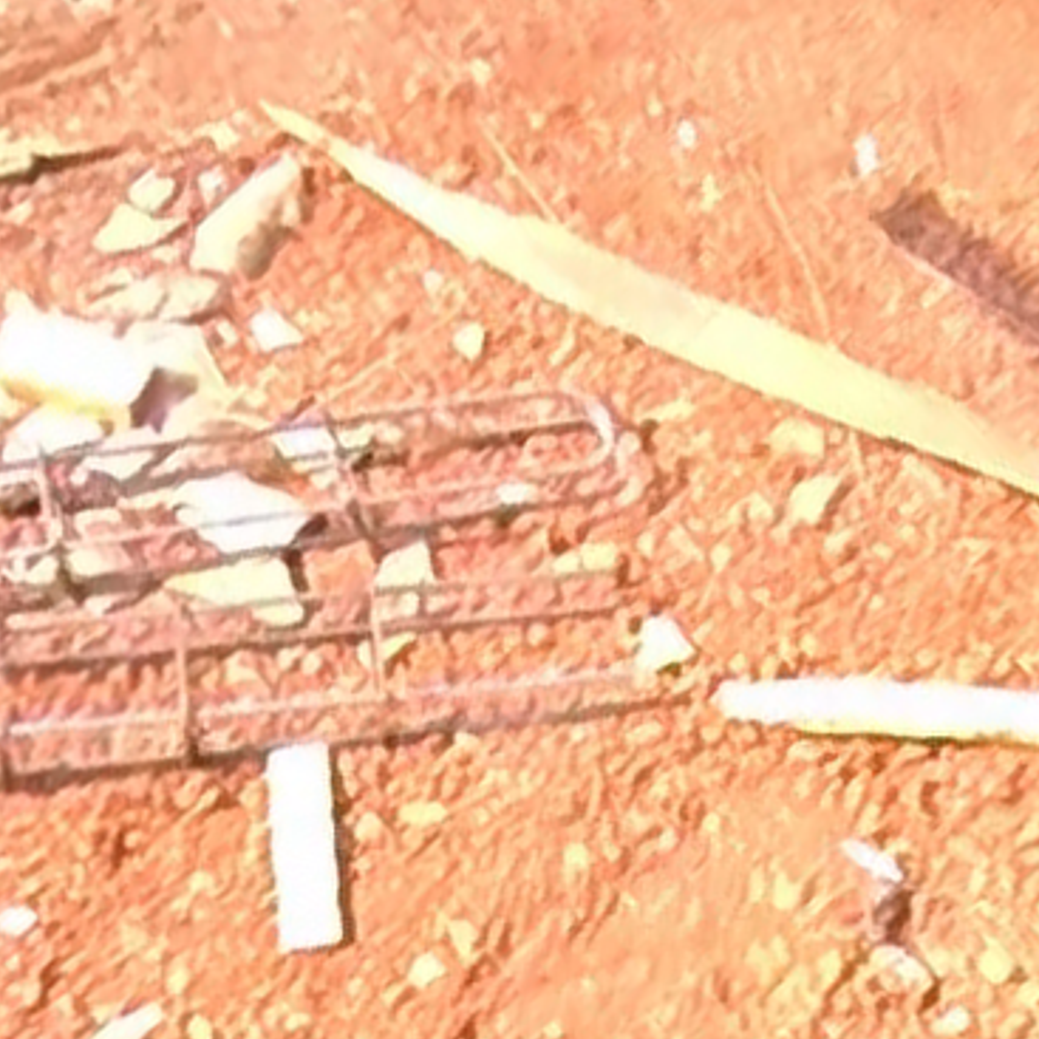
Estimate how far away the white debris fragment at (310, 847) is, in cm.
177.7
